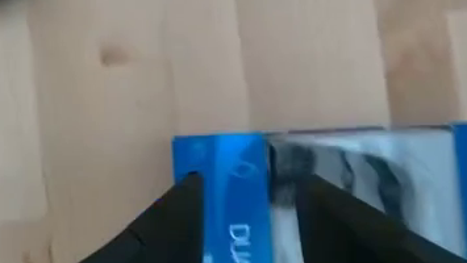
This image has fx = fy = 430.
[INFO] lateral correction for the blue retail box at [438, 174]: right
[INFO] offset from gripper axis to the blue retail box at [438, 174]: 10.3 cm to the right; 4.3 cm down
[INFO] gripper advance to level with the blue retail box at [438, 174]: 9.3 cm
